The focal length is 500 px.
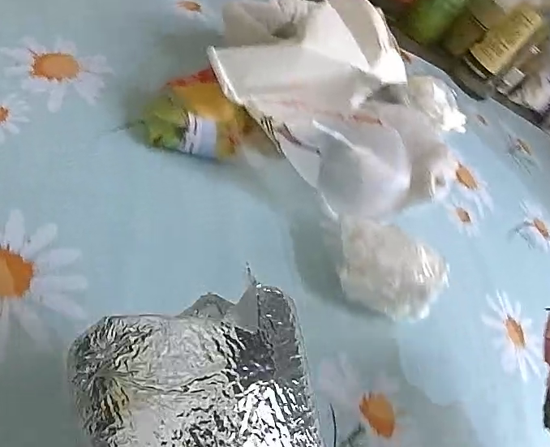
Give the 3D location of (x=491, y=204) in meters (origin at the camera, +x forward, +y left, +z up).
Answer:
(0.390, -0.178, 0.023)

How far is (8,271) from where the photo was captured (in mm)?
176

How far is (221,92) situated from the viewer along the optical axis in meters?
0.259

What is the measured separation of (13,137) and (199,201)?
0.313 ft

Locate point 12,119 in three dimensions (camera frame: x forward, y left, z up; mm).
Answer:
(219, 124, 57)

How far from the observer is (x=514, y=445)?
0.837 feet

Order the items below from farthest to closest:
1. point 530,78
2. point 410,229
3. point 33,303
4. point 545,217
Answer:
point 530,78
point 545,217
point 410,229
point 33,303

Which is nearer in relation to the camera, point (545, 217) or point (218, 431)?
point (218, 431)

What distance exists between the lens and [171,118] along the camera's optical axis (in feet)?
0.773

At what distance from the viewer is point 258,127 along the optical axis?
0.294 m

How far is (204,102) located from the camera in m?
0.249

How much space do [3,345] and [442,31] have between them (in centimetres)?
53.6

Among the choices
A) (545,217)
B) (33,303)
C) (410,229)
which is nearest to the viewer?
(33,303)

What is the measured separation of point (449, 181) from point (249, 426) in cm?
21.3

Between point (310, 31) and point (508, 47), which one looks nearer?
point (310, 31)

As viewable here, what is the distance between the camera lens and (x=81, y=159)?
0.223 metres

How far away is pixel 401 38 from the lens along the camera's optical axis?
1.673ft

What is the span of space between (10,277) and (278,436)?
13.5 cm

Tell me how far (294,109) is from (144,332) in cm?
15.6

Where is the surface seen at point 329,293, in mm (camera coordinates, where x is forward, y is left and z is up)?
(246, -27, -34)

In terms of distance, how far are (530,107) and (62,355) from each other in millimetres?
634

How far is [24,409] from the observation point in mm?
149
